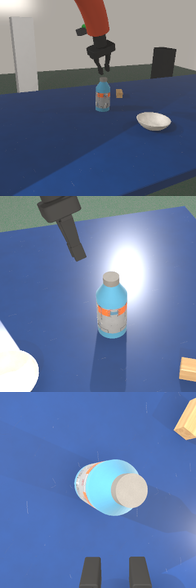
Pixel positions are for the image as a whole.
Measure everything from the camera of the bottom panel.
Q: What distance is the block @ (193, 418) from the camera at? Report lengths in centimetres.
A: Depth: 31.2 centimetres.
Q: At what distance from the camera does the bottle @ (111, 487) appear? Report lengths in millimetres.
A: The depth is 188 millimetres.
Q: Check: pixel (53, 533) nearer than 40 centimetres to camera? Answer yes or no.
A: yes
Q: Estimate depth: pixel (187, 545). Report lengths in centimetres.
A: Close to 36.0 centimetres.
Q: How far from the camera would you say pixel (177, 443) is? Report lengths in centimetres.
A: It's 34.0 centimetres away.
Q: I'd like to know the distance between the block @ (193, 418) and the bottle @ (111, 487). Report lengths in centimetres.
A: My estimate is 21.1 centimetres.
